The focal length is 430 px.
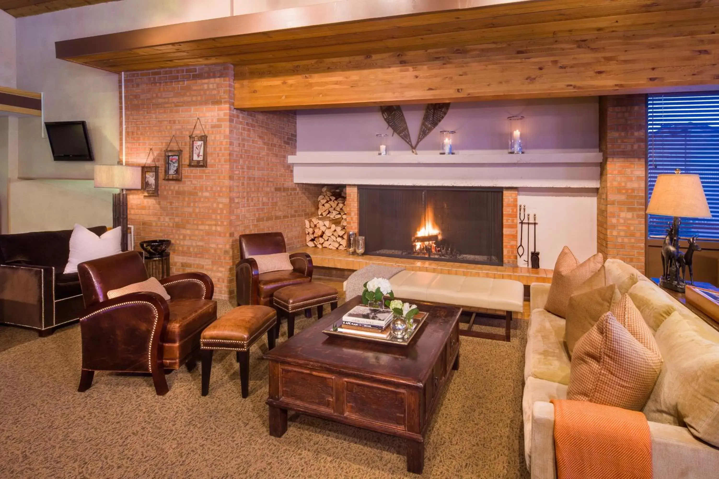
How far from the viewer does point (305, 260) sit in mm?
4457

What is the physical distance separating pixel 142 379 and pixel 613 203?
4.50 metres

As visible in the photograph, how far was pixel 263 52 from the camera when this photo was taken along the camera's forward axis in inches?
169

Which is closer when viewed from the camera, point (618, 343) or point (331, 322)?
point (618, 343)

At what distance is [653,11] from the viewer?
3.14m

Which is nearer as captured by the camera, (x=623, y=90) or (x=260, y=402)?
(x=260, y=402)

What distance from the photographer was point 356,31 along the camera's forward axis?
144 inches

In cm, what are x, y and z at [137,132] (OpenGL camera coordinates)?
(-277, 133, -532)

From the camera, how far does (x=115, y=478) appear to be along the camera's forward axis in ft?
6.37

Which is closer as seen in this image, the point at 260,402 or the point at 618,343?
the point at 618,343

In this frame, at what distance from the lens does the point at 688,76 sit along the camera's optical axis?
3428 millimetres

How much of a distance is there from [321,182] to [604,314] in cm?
453

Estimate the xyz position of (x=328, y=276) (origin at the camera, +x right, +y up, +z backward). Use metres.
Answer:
(-0.42, -0.50, -5.79)

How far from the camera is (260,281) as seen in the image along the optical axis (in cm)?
409

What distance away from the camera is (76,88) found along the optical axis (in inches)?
219

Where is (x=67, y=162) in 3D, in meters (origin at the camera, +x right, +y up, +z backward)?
(-3.89, 1.03, -5.70)

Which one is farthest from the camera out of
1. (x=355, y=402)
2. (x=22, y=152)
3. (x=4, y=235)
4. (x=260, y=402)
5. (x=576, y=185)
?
(x=22, y=152)

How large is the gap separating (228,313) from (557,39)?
3.50 m

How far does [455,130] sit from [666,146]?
2.14 m

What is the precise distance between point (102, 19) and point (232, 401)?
4825 millimetres

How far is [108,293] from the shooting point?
2.89 meters

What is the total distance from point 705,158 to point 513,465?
3.86 meters

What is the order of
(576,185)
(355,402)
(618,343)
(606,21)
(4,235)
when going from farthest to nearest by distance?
(576,185) > (4,235) > (606,21) > (355,402) > (618,343)
